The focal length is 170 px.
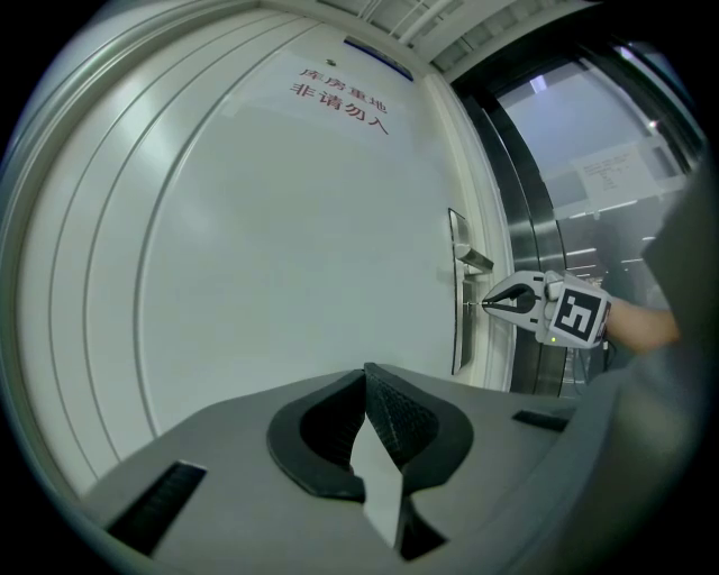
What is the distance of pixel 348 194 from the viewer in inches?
7.79

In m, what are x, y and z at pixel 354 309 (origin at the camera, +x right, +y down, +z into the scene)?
(-0.009, 0.026, 0.188)

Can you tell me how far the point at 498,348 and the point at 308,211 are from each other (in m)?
0.455

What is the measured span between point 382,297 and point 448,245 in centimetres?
19.3

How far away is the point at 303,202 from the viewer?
16.8 centimetres

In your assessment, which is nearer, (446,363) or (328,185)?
(328,185)

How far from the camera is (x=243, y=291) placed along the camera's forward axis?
133mm

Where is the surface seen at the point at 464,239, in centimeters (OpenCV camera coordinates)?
(22.5, -10.2, 33.3)

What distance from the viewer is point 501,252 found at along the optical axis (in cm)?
34.8

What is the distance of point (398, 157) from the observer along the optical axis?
25.6cm

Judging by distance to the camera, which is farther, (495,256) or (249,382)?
(495,256)

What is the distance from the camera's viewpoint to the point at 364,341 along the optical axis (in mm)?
191

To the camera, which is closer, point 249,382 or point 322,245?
point 249,382

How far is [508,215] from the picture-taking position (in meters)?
0.507

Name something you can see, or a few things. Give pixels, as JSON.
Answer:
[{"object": "thin key", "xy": [481, 304]}]

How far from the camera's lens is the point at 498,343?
0.314 metres

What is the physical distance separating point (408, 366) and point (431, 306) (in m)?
0.101

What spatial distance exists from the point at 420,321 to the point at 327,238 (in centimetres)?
17.5
